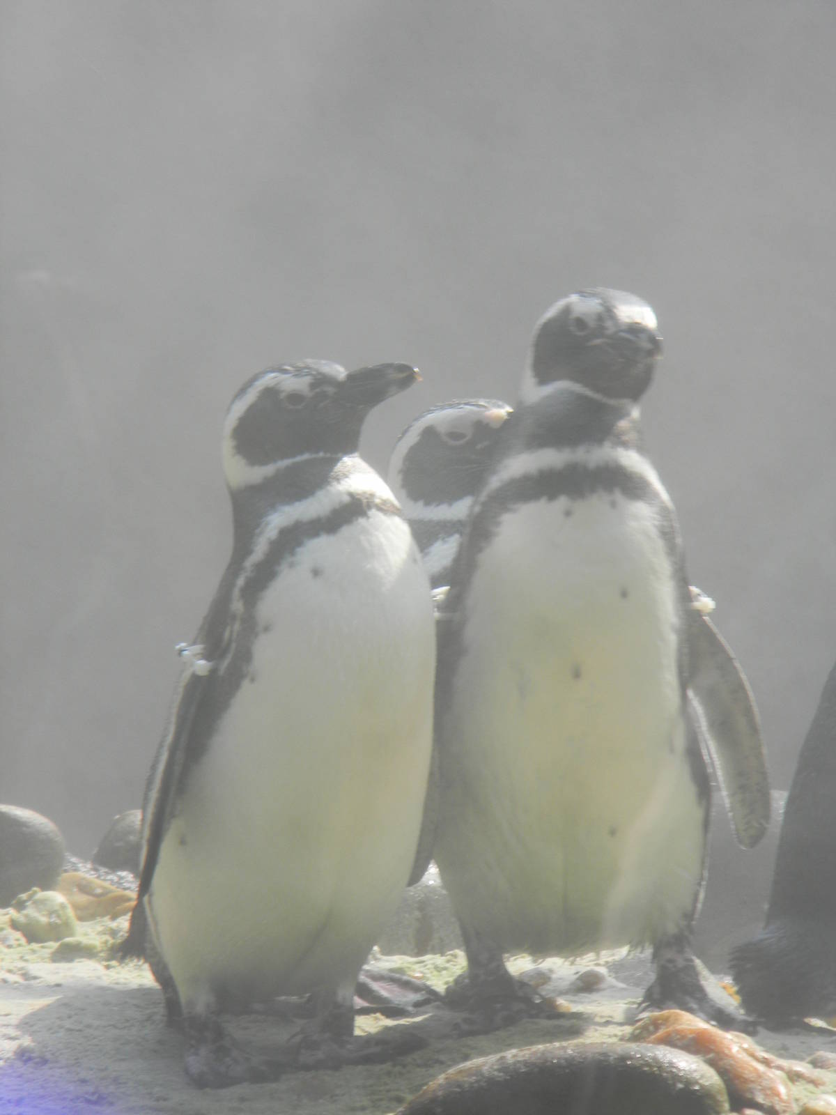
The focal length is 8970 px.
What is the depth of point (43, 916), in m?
7.577
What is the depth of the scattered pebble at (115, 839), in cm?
787.2
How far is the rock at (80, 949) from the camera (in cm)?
751.4
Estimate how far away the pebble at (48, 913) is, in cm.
759.6
